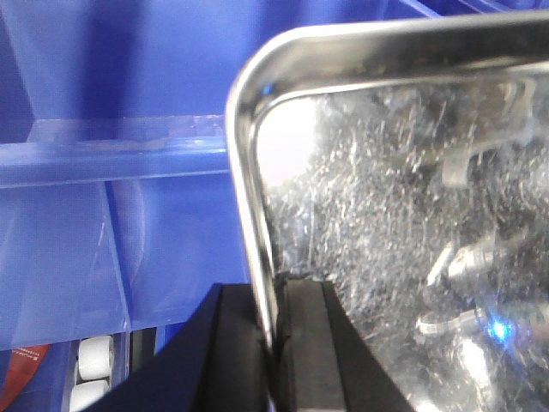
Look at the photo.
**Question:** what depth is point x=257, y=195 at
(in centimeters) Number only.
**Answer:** 13.0

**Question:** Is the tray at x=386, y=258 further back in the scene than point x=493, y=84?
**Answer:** no

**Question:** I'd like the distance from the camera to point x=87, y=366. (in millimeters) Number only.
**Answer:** 315

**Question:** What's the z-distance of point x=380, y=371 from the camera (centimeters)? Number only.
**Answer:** 7.3

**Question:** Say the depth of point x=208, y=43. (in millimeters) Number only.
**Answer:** 477

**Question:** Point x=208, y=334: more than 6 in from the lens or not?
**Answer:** no

